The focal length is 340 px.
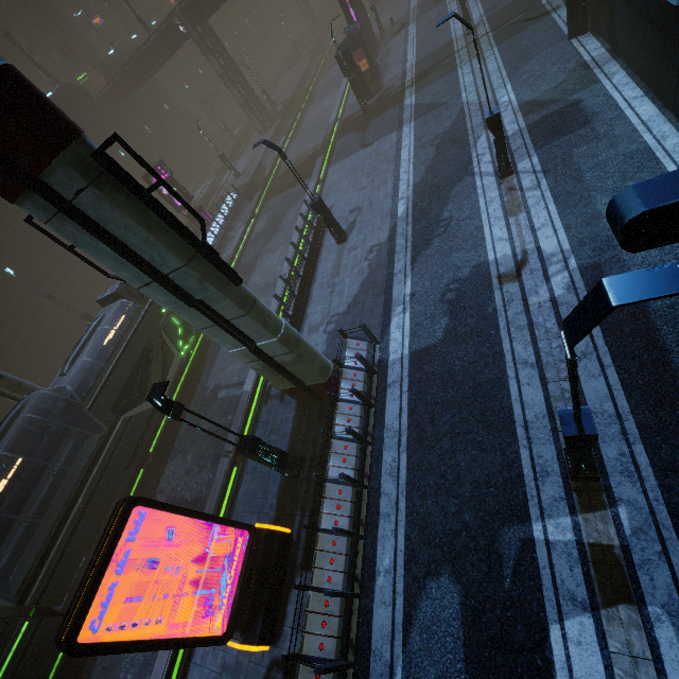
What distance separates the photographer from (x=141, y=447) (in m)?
16.2

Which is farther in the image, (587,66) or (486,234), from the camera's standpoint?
(587,66)

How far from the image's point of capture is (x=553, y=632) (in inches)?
239

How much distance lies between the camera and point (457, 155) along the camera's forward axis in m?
15.9

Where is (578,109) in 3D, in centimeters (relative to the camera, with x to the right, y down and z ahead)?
(934, -897, 1326)

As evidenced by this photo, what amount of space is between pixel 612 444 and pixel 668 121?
10.9 metres

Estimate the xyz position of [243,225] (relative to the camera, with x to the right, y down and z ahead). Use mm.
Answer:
(-7636, -9070, 27000)

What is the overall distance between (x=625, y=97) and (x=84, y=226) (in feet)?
57.8

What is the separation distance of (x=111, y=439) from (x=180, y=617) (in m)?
7.72

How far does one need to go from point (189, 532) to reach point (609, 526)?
13.6 meters

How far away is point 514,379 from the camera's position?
8891mm

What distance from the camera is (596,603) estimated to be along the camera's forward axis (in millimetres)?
6012

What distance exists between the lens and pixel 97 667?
1215 cm

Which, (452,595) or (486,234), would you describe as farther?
(486,234)

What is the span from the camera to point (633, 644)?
5.53 metres

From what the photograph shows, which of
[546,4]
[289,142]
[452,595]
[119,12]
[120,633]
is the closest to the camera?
[452,595]

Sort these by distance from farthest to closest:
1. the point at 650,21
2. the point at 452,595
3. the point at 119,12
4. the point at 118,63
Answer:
the point at 119,12, the point at 118,63, the point at 650,21, the point at 452,595

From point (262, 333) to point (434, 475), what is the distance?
575 centimetres

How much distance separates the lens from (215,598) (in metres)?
9.95

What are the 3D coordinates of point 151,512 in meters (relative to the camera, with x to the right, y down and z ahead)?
(-8.41, 7.75, 15.16)

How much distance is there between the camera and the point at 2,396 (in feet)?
53.6

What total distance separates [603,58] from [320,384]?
1786 centimetres

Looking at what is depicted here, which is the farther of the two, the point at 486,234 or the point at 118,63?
the point at 118,63
